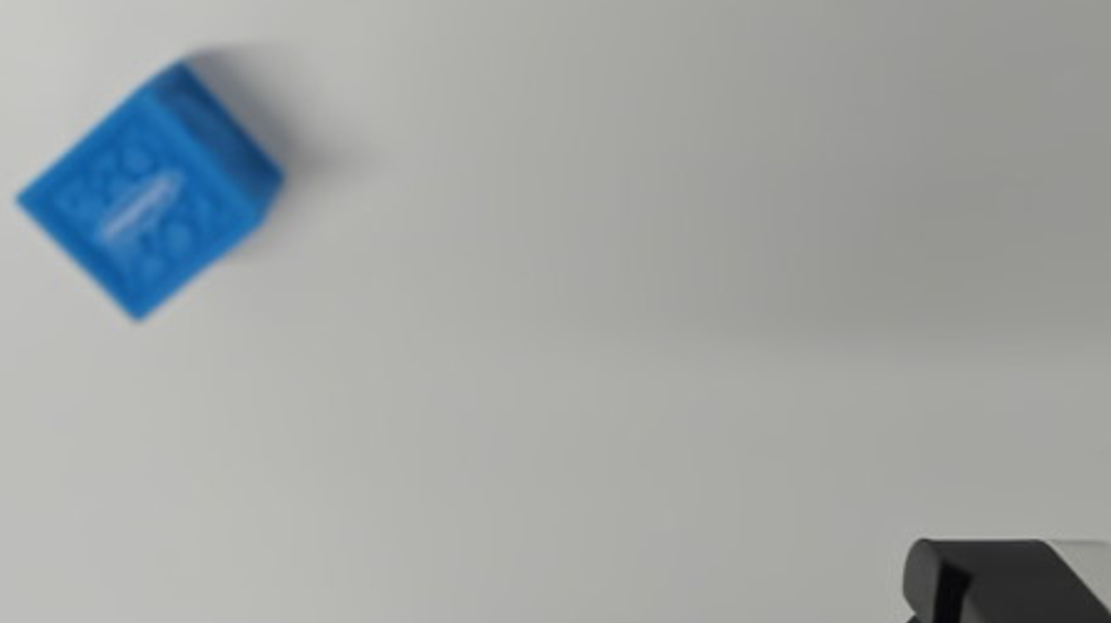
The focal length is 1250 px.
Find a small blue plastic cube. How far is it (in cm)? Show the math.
Position in the image: (167, 184)
Edges: (80, 262), (237, 122)
Span in the image = sqrt((237 - 80)^2 + (262 - 122)^2) = 210 px
True span: about 6.7 cm
Depth = focal length * true span / span in the image = 1250 * 6.7 / 210 = 39.9 cm
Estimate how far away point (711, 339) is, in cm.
43.4
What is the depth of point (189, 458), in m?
0.452
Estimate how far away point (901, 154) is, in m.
0.413
